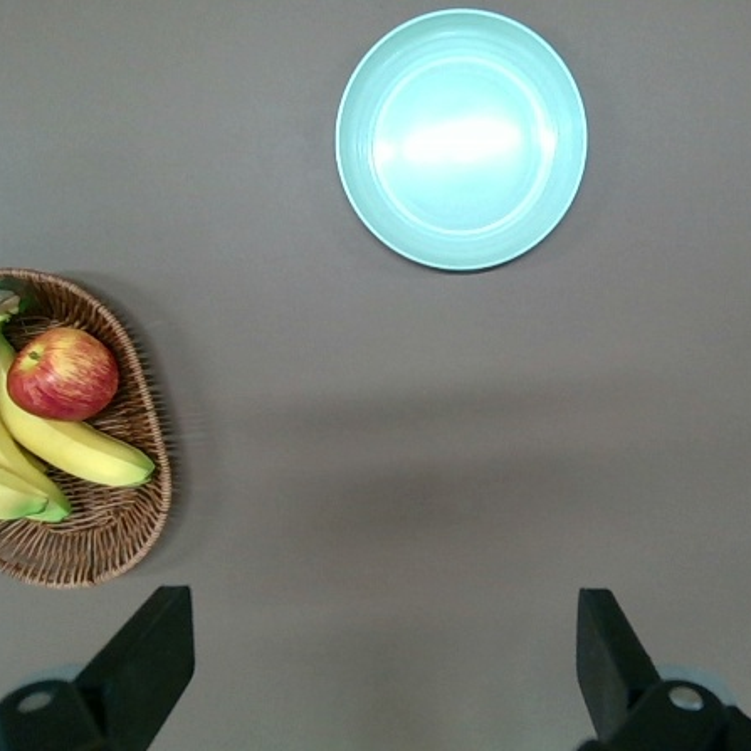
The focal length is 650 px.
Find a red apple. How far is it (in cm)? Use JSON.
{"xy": [63, 375], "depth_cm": 49.5}
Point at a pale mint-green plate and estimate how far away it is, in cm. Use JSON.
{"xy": [461, 140], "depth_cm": 52.6}
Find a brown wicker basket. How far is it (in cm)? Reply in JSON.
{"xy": [105, 535], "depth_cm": 57.8}
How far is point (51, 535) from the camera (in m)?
0.581
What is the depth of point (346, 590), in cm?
59.5
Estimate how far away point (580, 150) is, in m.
0.510
